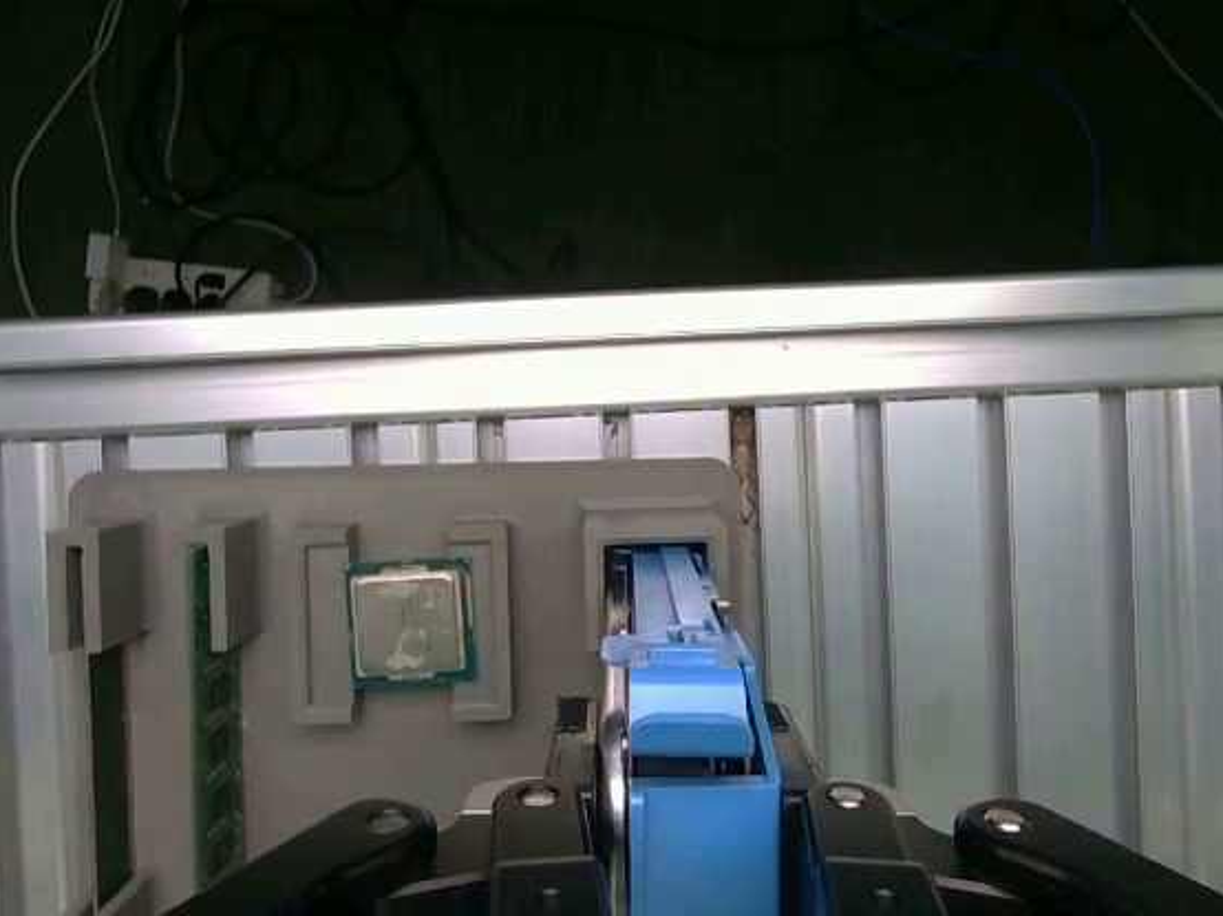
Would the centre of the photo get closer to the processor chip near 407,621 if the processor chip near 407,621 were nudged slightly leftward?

No.

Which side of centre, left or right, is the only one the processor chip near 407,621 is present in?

Left.

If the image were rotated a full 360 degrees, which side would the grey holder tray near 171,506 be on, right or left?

Left.

